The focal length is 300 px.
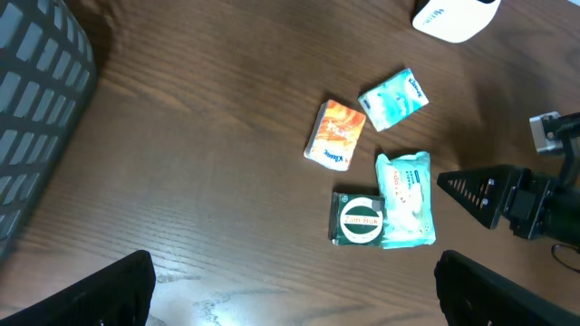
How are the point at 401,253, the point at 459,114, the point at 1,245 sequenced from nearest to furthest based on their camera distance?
the point at 1,245
the point at 401,253
the point at 459,114

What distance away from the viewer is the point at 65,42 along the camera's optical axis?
0.752 ft

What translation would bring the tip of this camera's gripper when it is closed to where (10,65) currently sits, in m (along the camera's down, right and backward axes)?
(-0.095, -0.175, -0.086)

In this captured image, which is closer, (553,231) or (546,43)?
(553,231)

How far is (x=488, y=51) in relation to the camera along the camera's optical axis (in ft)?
1.44

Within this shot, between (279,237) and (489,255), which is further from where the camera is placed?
(489,255)

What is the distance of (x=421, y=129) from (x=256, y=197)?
9.73 inches

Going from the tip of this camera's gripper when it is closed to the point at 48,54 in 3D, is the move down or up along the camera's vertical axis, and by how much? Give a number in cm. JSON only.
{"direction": "up", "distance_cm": 11.3}

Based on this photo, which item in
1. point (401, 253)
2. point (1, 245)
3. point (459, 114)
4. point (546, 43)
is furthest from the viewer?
point (546, 43)

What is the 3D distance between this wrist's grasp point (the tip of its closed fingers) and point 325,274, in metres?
0.30

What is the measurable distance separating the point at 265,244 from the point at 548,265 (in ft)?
1.47

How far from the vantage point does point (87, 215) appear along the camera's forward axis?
315 mm

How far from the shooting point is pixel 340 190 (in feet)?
1.25

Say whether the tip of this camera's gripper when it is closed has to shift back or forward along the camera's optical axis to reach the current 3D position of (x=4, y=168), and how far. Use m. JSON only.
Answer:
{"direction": "forward", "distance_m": 0.124}

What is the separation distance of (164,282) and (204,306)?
0.05 meters

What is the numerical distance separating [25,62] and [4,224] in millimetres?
158

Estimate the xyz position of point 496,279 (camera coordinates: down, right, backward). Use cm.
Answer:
(2.9, 5.0, -7.2)

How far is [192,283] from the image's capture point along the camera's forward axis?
13.29 inches

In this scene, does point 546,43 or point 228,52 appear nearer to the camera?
point 228,52

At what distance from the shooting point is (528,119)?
45.2 centimetres

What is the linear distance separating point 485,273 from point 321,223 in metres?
0.30

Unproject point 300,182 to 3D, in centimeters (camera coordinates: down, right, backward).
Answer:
(2.3, 1.0, -36.9)

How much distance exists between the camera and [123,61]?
32.7cm

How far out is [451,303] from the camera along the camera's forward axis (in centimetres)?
8.4

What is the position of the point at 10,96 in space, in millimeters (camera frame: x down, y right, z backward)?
(-44, -185, -191)

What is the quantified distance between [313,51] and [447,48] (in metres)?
0.20

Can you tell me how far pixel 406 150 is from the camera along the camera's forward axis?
1.321 ft
